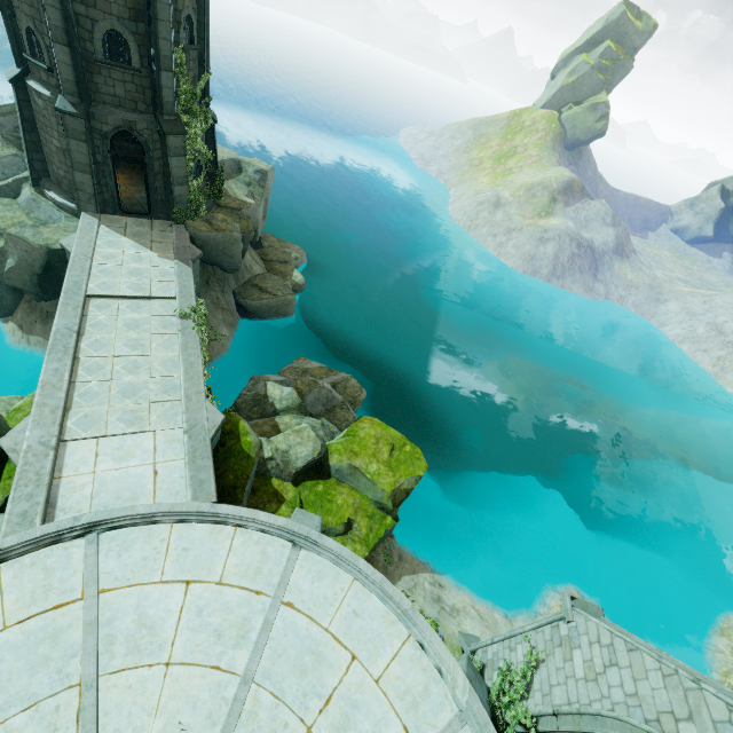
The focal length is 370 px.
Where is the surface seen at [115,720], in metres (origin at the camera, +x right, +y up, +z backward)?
(-4.40, -6.21, -6.42)

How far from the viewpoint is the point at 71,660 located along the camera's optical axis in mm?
6770

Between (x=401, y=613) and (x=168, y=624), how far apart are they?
16.8 feet

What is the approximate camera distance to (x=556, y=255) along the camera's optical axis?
132 feet

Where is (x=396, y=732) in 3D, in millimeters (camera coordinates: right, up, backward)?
(612, -7375, -7387)

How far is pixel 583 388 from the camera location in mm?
35656

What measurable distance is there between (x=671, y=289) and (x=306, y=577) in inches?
2061

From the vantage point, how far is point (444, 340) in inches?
1451

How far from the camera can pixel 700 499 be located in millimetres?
25031

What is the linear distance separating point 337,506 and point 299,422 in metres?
4.06

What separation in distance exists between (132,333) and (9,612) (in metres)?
8.08

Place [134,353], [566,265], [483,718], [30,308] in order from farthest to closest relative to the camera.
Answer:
[566,265] → [30,308] → [134,353] → [483,718]

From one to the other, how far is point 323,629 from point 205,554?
319 cm

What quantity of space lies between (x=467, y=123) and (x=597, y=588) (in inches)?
2644

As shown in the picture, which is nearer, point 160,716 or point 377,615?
point 160,716

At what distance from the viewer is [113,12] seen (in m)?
12.8

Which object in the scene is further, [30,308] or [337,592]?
[30,308]

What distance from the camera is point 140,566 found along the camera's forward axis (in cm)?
805

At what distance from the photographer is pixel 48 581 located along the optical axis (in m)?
7.44

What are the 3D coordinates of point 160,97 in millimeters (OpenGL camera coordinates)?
(-8291, 10832, -14781)

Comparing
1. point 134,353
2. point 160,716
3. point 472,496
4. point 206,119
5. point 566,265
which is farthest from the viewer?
point 566,265

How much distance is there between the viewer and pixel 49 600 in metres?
7.24

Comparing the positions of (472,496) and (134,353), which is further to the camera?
(472,496)
